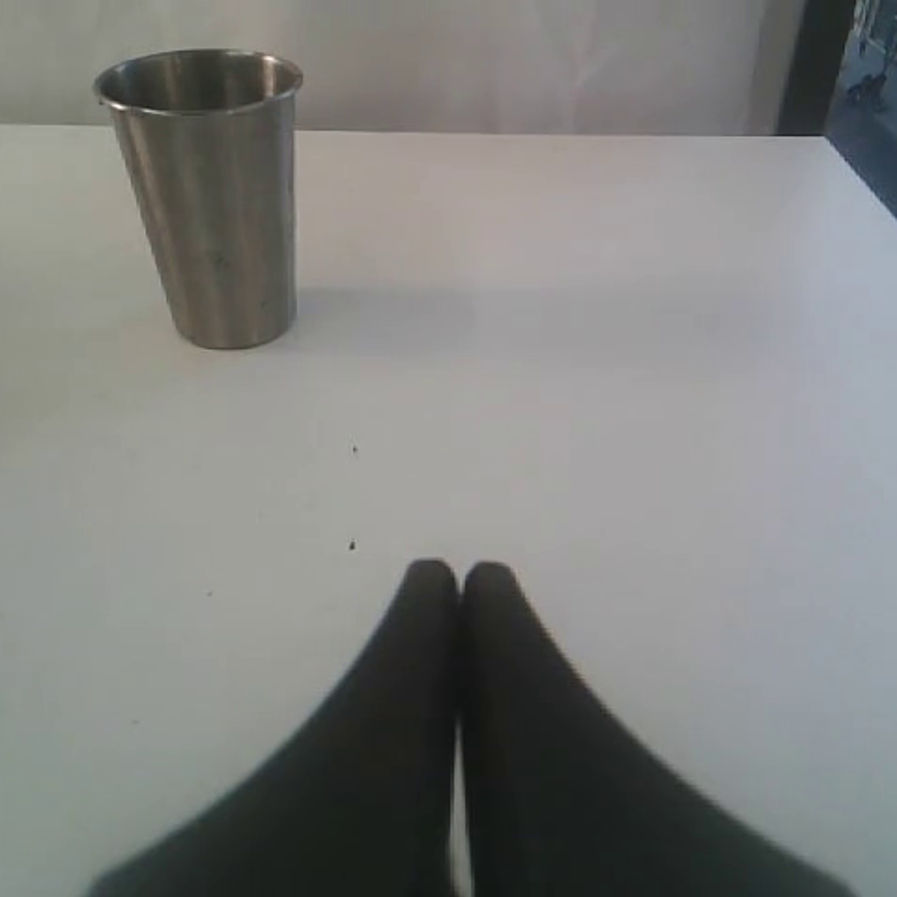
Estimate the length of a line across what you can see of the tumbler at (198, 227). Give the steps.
Actual span ≈ 14.0 cm
Opposite edges: (198, 49), (198, 344)
Span in pixels = 344 − 49 = 295 px
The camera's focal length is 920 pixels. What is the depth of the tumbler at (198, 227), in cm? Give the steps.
Depth = focal length × actual span ÷ span in pixels = 920 × 14.0 ÷ 295 = 43.7 cm
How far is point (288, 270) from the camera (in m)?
0.456
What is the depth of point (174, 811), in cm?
26.0
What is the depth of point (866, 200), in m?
0.610
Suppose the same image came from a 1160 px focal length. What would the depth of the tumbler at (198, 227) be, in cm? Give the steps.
Depth = focal length × actual span ÷ span in pixels = 1160 × 14.0 ÷ 295 = 55.1 cm
